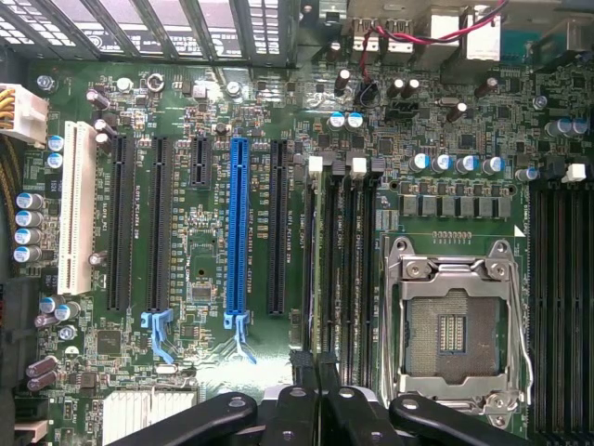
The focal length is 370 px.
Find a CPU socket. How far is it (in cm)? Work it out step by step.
Position in the image: (455, 325)
Opposite edges: (382, 330), (524, 334)
Apparent size = √((524 − 382)² + (334 − 330)²) = 142 px
Actual size ≈ 7.8 cm
Distance from the camera = focal length × actual size / apparent size = 370 × 7.8 / 142 = 20.3 cm
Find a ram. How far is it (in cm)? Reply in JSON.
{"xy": [318, 268], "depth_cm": 18.7}
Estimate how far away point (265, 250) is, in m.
0.196
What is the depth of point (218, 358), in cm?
19.3
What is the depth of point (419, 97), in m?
0.202
